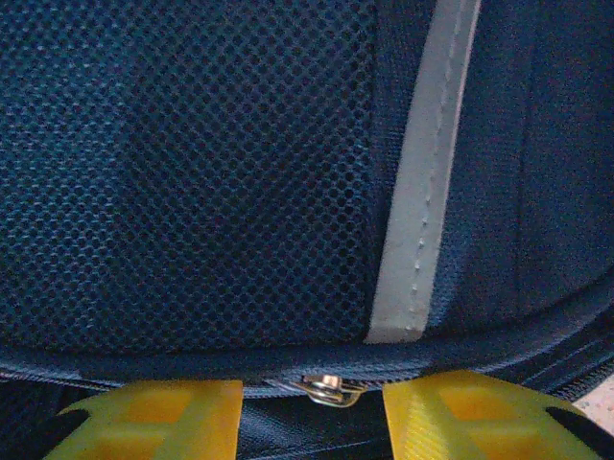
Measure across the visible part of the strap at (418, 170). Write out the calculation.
Real span ≈ 1.0 cm
Edge pixels: (399, 167), (449, 176)
Span in the image = sqrt((449 - 399)^2 + (176 - 167)^2) = 51 px
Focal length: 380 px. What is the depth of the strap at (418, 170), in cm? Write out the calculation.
Depth = focal length * real span / span in the image = 380 * 1.0 / 51 = 7.5 cm
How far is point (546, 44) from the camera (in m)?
0.100
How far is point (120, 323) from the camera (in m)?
0.084
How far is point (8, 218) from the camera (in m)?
0.081
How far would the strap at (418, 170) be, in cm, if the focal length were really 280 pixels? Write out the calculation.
Depth = focal length * real span / span in the image = 280 * 1.0 / 51 = 5.5 cm
